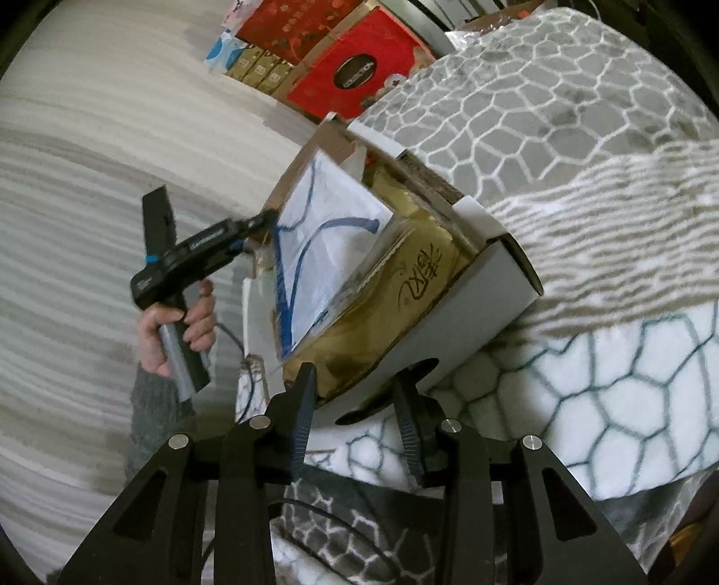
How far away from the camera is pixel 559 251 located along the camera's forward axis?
10.9 centimetres

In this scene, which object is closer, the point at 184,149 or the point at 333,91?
the point at 184,149

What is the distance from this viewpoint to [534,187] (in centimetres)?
12.6

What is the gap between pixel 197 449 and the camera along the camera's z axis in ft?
0.22

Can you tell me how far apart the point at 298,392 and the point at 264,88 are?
825 millimetres

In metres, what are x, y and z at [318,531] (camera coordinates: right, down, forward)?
(-0.028, 0.193, 0.170)

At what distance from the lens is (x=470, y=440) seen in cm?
6.7

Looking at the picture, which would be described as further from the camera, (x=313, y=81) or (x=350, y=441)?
(x=313, y=81)

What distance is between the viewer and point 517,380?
110 mm

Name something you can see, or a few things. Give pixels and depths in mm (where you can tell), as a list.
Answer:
- white curtain (90, 134)
- grey honeycomb blanket (561, 107)
- gold package (404, 288)
- black cable (251, 380)
- white cardboard box (489, 288): 91 mm

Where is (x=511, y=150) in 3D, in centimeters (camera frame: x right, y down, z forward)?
(10.4, -9.8, 14.2)

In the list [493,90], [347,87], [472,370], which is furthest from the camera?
[347,87]

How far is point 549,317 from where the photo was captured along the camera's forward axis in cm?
10.7

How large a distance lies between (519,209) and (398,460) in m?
0.16

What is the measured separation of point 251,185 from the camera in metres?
0.51

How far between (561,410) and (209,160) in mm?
608

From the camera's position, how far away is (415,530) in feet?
0.39

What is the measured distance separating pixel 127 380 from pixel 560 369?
63.4 cm
